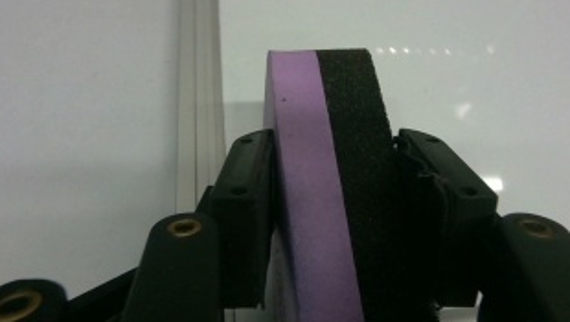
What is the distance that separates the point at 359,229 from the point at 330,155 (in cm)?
1.9

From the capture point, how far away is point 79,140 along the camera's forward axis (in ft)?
0.516

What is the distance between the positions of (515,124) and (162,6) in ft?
0.554

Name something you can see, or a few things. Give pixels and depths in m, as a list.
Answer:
- eraser (331, 205): 0.087 m

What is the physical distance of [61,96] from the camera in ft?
0.546

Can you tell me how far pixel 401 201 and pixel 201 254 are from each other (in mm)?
46

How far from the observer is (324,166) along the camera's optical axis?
9.2 centimetres

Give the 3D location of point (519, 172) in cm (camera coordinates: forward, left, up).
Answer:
(15.4, -9.2, -0.4)

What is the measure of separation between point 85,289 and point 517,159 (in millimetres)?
165

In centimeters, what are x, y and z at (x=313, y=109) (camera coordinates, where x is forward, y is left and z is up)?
(10.0, -0.7, 1.3)

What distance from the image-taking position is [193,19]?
184 mm

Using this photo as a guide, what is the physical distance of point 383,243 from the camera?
83 millimetres

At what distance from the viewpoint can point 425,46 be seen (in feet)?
0.597

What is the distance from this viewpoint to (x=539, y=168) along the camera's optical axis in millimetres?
155

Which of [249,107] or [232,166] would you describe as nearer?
[232,166]

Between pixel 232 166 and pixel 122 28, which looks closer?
pixel 232 166

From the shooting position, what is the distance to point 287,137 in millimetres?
96

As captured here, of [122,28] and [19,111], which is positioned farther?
[122,28]
